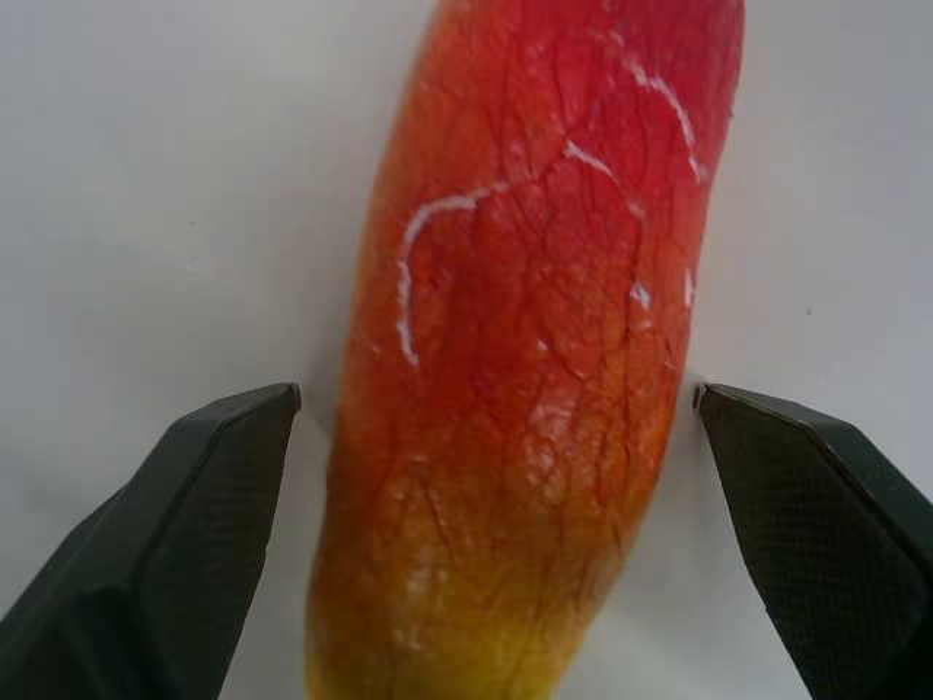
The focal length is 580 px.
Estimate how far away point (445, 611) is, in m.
0.07
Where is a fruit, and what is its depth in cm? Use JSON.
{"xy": [534, 337], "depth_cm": 6.6}
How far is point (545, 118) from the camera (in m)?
0.07
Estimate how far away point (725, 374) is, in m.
0.10
